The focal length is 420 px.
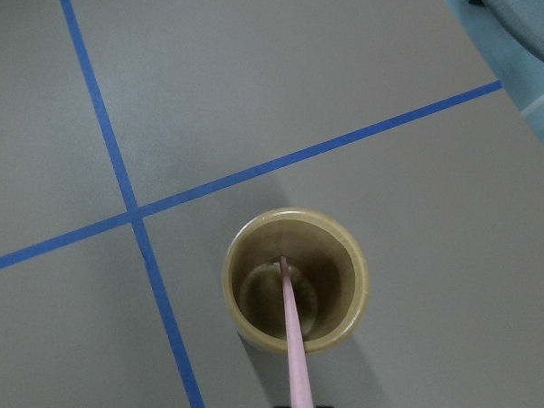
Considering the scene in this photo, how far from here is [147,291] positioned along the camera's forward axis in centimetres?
34.5

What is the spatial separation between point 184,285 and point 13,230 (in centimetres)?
15.5

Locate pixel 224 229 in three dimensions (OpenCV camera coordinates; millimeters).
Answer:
(-42, 23, 367)

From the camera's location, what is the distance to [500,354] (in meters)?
0.35

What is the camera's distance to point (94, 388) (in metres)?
0.32

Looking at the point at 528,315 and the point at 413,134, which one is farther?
the point at 413,134

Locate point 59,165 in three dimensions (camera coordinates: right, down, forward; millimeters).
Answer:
(-192, -35, 375)

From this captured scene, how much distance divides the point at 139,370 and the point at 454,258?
11.17 inches

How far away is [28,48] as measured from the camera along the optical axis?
0.41 meters

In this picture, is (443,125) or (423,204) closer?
(423,204)

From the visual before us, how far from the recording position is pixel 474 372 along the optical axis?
34.3 cm

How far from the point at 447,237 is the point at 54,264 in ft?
1.13

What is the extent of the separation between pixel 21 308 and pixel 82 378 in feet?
0.25

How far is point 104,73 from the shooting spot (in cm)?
41.1

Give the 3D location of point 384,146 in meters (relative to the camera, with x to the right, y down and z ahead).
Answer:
(0.110, -0.056, 0.407)

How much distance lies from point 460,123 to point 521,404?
25.9cm

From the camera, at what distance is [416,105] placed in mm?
425

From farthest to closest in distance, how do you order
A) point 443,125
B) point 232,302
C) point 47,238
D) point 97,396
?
point 443,125, point 47,238, point 97,396, point 232,302

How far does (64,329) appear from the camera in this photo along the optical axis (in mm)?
330

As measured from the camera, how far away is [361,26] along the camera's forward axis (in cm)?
45.4

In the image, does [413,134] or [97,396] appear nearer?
[97,396]

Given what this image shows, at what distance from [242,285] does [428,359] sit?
0.549 ft

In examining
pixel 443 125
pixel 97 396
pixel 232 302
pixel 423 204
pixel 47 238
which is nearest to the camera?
pixel 232 302
